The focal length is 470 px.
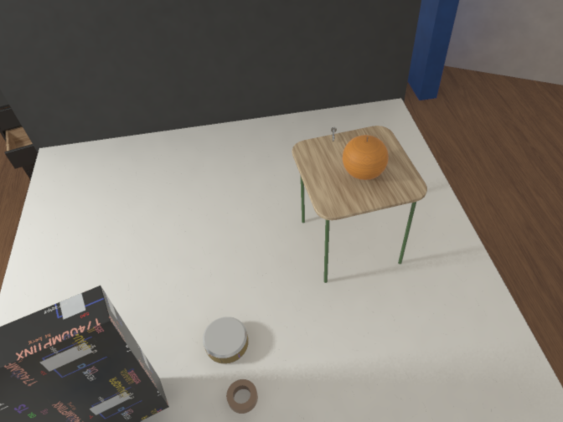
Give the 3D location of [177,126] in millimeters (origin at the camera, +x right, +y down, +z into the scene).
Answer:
(-301, -246, 1365)

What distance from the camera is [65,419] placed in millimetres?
717

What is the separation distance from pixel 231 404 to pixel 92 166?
2.552ft

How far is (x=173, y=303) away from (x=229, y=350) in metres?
0.184

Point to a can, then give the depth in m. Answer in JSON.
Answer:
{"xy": [225, 340], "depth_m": 0.892}

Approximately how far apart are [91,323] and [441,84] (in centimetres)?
241.2

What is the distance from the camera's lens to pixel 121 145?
4.394 feet

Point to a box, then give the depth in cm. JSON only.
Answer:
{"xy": [57, 367], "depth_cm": 62.3}

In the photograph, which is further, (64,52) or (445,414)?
(64,52)

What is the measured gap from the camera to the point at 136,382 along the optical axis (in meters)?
0.739

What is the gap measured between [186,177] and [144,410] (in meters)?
0.607

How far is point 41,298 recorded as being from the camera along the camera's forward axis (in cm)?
101.8

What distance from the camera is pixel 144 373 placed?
28.88 inches

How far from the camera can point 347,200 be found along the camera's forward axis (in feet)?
2.766

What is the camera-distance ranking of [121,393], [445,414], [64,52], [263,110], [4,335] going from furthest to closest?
[263,110], [64,52], [445,414], [121,393], [4,335]

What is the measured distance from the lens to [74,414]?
71.9cm

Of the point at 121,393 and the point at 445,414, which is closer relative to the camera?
the point at 121,393

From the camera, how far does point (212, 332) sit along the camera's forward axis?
0.904 metres

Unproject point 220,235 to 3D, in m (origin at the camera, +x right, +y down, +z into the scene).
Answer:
(-0.142, 0.058, 1.105)
